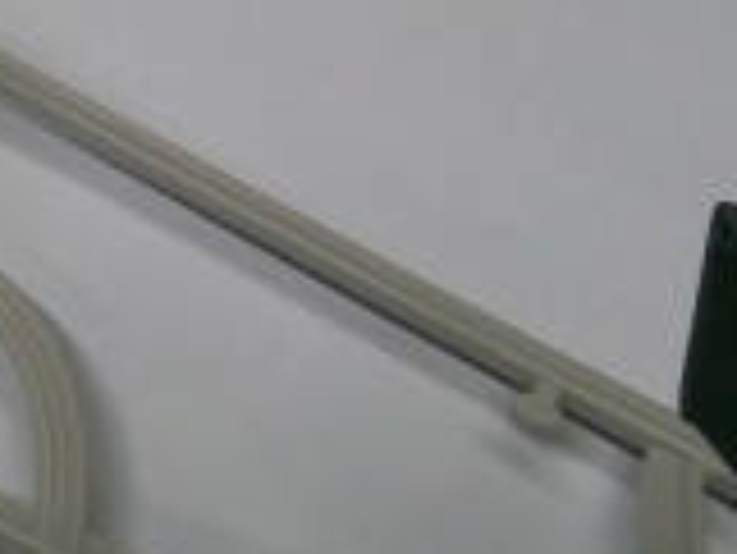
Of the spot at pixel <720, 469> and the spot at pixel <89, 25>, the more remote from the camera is the spot at pixel <89, 25>.
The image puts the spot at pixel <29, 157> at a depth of 0.245 m.
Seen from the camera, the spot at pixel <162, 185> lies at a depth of 0.244 m.
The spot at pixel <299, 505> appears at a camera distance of 0.194 m.
